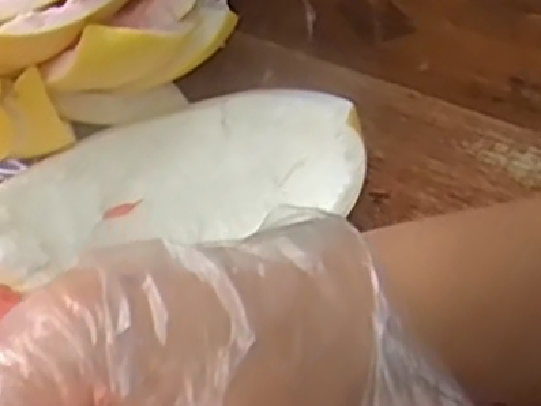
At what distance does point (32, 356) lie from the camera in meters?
0.180

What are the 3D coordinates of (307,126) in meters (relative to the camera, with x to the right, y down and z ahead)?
(0.014, -0.031, 0.346)

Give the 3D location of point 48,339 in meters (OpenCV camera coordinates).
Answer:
(-0.047, 0.029, 0.181)

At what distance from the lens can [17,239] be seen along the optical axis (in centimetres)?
32.4

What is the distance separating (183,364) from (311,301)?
37mm

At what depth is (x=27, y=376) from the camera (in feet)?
0.584

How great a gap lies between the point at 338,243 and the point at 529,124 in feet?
0.661

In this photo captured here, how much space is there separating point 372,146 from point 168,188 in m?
0.097

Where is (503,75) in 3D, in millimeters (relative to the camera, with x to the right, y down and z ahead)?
(101, -56, 383)

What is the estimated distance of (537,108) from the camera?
38.7cm

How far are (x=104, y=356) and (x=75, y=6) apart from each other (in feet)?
0.523

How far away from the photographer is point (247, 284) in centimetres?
20.0

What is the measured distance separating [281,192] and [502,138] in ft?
0.365

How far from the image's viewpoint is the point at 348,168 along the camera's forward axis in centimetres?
31.7

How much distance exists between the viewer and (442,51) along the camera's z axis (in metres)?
0.388

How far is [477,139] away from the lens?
0.396m

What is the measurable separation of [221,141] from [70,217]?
70 millimetres

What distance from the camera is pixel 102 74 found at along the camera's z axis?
1.032 ft
